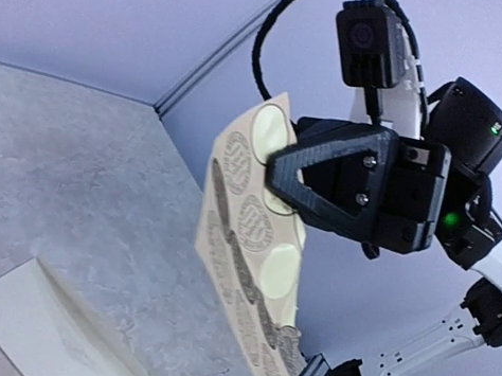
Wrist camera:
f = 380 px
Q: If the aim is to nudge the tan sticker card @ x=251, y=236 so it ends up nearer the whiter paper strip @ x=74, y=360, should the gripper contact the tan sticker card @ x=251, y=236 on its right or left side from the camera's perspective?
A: right
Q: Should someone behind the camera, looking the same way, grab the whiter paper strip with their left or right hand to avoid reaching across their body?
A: left
